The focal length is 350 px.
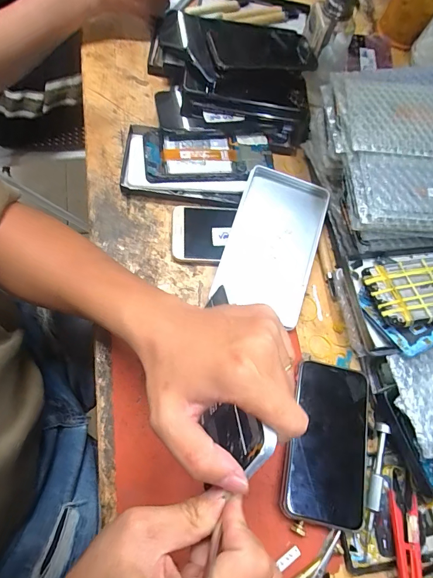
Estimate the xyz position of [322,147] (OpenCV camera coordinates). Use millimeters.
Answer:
(124, -166, 439)

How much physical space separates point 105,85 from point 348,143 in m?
0.33

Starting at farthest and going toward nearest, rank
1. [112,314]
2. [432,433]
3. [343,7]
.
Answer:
1. [343,7]
2. [432,433]
3. [112,314]

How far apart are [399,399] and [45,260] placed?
0.34m

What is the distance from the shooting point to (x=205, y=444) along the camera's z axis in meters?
0.20

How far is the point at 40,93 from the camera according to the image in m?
0.62

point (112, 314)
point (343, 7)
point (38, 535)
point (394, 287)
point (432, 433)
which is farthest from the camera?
point (343, 7)

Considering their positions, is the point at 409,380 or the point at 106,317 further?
the point at 409,380

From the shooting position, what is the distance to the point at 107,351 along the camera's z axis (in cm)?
35.7

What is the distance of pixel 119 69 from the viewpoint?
0.49 m

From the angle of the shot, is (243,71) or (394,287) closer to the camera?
(394,287)

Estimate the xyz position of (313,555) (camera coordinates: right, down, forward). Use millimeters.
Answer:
(87, 244, 313)

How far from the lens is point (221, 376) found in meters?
0.20

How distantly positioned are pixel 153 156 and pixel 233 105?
11.8cm

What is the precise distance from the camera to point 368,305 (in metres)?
0.36

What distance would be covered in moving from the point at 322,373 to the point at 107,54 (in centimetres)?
49.9

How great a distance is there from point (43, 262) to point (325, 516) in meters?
0.34

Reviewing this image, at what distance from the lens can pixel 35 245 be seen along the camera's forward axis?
0.30m

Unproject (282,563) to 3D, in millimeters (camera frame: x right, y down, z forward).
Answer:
(59, 249, 308)

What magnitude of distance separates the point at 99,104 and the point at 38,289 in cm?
29.5

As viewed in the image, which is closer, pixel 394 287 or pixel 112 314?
pixel 112 314

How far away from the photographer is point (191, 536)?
0.643 ft

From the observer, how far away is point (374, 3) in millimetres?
597
